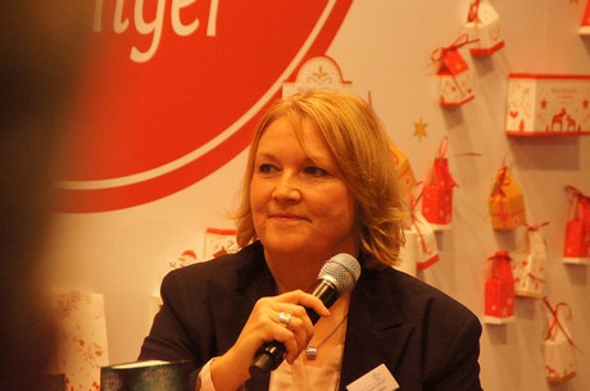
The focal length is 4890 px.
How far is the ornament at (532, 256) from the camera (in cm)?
803.0
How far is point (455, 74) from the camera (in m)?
7.855
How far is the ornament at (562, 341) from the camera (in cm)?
809.2
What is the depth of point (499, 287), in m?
7.961
